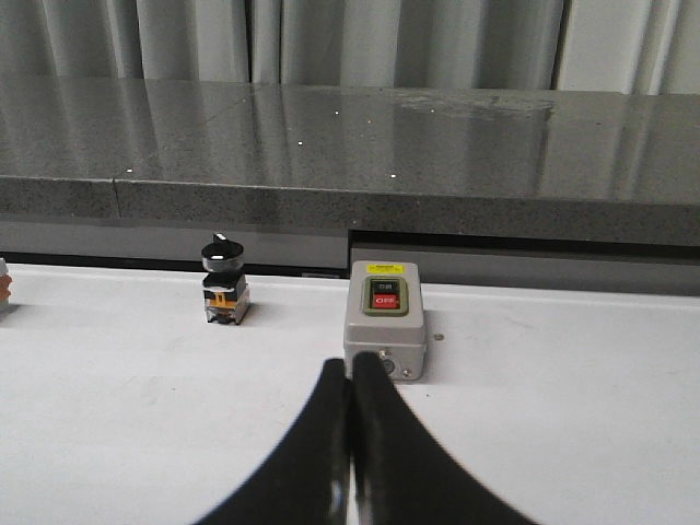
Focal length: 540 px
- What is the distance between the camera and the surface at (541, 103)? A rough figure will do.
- Approximately 92 centimetres
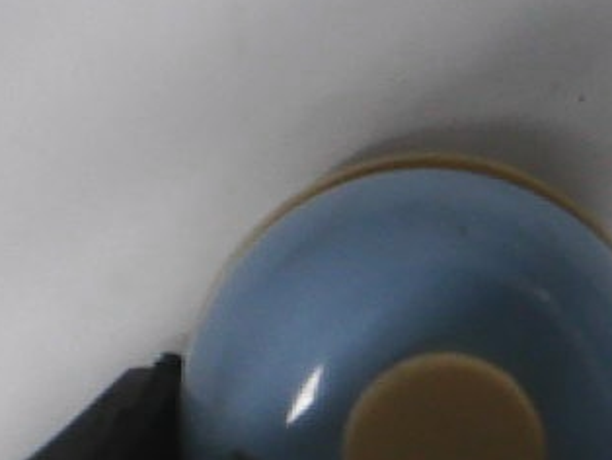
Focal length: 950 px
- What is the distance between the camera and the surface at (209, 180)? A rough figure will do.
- Approximately 14 centimetres
